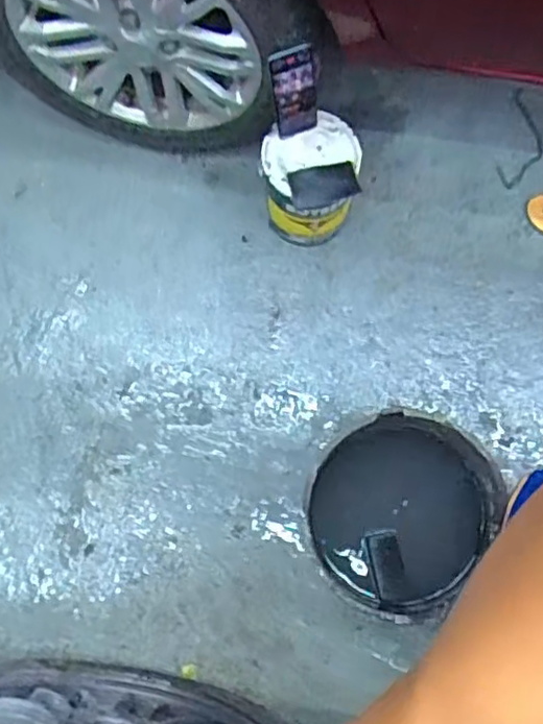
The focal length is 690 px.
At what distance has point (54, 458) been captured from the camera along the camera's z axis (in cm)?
130.8

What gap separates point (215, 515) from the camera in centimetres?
127.8

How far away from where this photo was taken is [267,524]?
126.7 centimetres

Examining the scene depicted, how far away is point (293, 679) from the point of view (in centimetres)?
120.7

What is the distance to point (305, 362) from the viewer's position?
4.410 feet

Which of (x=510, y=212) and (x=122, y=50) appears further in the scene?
(x=510, y=212)

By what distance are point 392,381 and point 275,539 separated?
0.38 m

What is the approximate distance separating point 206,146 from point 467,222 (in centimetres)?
56.4

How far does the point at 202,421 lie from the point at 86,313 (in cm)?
32.3

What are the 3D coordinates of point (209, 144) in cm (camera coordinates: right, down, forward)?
(-12.4, -43.9, 141.3)

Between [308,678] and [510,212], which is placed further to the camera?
[510,212]

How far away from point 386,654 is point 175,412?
1.929ft

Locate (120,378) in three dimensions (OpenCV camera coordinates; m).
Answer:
(-0.288, 0.032, 1.334)

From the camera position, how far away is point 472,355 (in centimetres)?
134.9

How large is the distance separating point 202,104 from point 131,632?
38.79 inches

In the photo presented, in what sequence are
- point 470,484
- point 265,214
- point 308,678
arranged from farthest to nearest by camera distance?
point 265,214 → point 308,678 → point 470,484

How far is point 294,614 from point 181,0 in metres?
1.04

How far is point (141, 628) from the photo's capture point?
1244 mm

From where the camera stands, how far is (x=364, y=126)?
1.49 m

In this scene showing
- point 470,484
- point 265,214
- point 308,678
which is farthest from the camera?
point 265,214

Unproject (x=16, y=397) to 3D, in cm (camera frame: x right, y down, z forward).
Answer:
(-48.9, 7.1, 134.6)

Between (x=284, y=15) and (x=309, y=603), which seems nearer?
(x=284, y=15)

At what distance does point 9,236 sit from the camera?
4.745 feet
